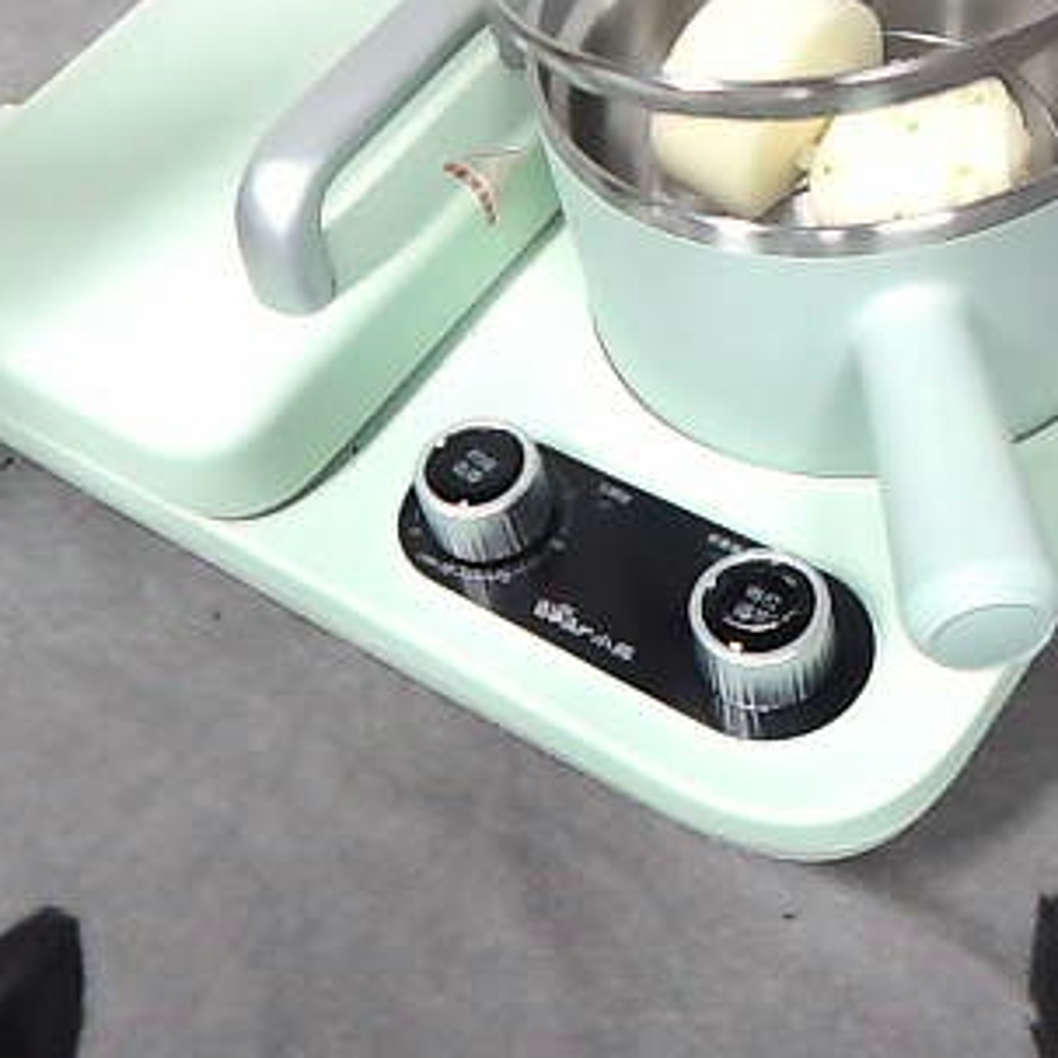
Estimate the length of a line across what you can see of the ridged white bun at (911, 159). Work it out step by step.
Real size: about 5.0 cm
Edge pixels: (806, 184), (1023, 134)
Size in the image = sqrt((1023 - 806)^2 + (184 - 134)^2) = 223 px
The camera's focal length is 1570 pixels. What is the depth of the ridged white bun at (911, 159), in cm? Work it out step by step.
Distance from the camera = focal length * real size / size in the image = 1570 * 5.0 / 223 = 35.2 cm
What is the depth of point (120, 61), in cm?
49.5
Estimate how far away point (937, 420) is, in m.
0.327
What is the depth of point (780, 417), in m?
0.386
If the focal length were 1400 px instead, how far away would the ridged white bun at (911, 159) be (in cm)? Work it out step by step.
Distance from the camera = focal length * real size / size in the image = 1400 * 5.0 / 223 = 31.4 cm
